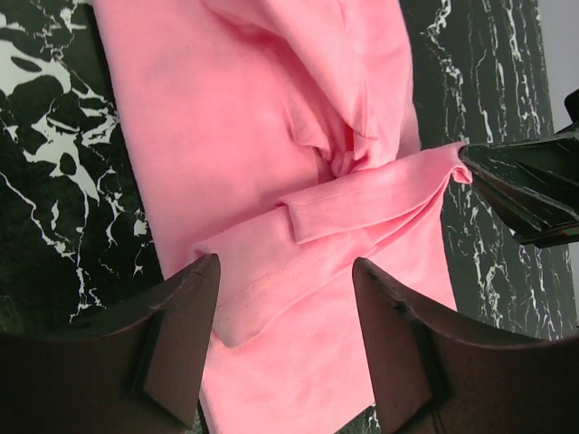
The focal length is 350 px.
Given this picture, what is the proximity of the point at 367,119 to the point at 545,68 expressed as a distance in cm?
46.2

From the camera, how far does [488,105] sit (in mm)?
389

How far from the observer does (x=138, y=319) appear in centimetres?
7.6

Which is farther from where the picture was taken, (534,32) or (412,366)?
(534,32)

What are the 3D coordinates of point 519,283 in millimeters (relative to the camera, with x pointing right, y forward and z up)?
(287, 438, -79)

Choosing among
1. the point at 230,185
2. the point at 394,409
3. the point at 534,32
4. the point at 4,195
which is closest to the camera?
the point at 394,409

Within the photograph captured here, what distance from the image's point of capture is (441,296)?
287 mm

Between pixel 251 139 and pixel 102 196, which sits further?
pixel 251 139

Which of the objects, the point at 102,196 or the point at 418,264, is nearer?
the point at 102,196

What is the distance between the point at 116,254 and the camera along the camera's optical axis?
166 mm

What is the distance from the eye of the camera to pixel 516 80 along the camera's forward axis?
0.435 meters

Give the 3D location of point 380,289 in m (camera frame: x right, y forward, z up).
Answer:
(0.027, 0.107, -0.021)

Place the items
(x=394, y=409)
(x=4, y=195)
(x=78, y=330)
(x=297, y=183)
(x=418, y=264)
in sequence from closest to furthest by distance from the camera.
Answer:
(x=78, y=330)
(x=394, y=409)
(x=4, y=195)
(x=297, y=183)
(x=418, y=264)

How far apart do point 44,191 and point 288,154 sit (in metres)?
0.124

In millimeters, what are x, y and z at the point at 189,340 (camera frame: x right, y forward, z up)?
(-31, 106, -36)

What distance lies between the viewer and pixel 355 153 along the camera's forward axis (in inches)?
8.26

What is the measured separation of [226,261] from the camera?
0.564 feet

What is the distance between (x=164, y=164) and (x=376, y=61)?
0.163 m

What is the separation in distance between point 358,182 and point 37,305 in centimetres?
17.2

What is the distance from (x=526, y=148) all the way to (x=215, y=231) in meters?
0.214

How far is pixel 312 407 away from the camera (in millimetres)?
209

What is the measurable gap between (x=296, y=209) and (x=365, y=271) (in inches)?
2.77

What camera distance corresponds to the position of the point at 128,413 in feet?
0.224
